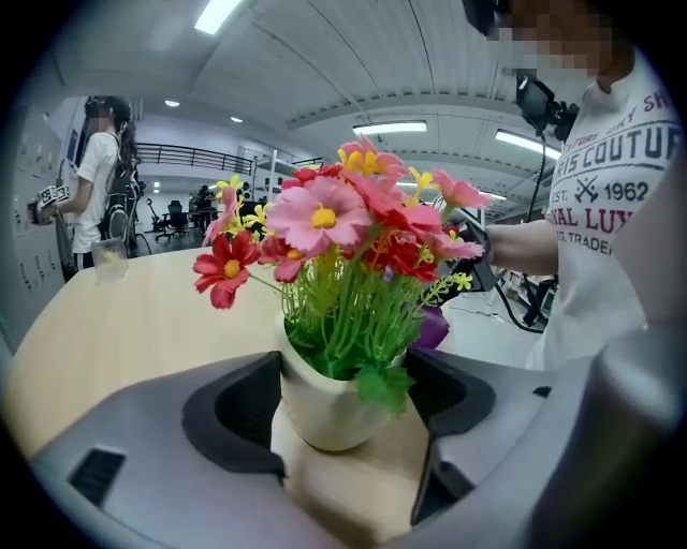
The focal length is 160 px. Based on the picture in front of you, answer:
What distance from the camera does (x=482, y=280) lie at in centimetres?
18.8

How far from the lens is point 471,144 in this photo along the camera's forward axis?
228.4 cm

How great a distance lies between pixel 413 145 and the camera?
3.047 meters

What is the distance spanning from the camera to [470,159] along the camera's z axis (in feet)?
9.328

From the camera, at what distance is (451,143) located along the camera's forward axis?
2.513 metres
